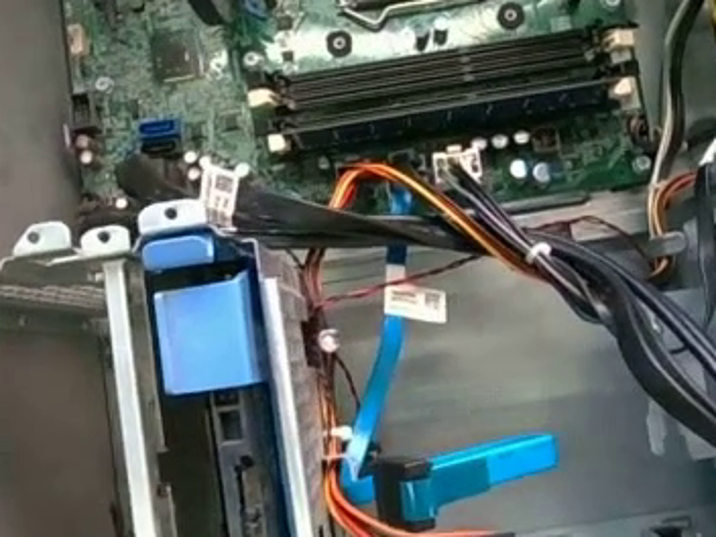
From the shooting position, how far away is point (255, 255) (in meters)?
0.216

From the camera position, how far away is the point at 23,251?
20.5 cm

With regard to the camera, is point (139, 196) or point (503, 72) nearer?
point (139, 196)

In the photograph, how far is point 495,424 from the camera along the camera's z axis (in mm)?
347

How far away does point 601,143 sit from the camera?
34.0 cm

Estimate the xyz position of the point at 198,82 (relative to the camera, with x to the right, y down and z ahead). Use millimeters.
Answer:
(-69, -81, 353)

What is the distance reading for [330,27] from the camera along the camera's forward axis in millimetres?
352

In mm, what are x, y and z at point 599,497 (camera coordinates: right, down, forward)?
(103, 98, 341)

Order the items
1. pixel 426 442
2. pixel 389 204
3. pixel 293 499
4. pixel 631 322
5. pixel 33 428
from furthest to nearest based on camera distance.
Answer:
pixel 426 442
pixel 389 204
pixel 33 428
pixel 631 322
pixel 293 499

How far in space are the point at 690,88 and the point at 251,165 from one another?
7.54 inches

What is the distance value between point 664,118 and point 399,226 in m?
0.130

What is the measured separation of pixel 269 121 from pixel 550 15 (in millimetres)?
129

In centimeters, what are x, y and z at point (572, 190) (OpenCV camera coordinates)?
(9.1, -3.3, 34.2)

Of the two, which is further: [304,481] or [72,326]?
[72,326]

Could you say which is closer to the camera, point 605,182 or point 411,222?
point 411,222

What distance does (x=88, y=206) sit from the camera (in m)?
0.320

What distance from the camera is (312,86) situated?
1.122 feet

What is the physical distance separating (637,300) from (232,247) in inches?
5.26

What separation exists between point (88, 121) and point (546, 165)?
19.5 centimetres

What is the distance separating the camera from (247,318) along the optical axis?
0.672 ft

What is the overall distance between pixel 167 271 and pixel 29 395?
111 millimetres

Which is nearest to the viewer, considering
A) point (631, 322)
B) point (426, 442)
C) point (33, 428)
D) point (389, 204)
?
point (631, 322)

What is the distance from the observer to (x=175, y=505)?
0.201 meters
